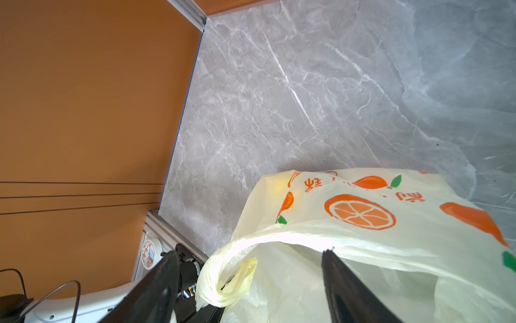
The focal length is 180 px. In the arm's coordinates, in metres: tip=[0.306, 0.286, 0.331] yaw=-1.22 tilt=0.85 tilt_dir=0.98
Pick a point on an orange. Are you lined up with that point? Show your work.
Orange: pixel (352, 209)
Spot straight below the gripper: (300, 232)
Gap right in the image ≈ 0.038 m
Gap up in the image ≈ 0.017 m
Image right, in the arm's axes = (cos(yaw), sin(yaw)) = (cos(-1.22), sin(-1.22)) = (0.344, -0.939)
Image up, in the arm's axes = (-sin(yaw), cos(yaw)) = (0.939, 0.344)
Move = gap right · image right + gap up · image up = 0.038 · (0.344, -0.939) + 0.017 · (0.939, 0.344) = (0.029, -0.030) m
Target = tip + move = (0.306, 0.286) + (0.029, -0.030) = (0.335, 0.256) m
Length of the move = √(0.029² + (-0.030)²) = 0.042 m
Lined up (within 0.02 m)? 0.042 ≥ 0.02, so no
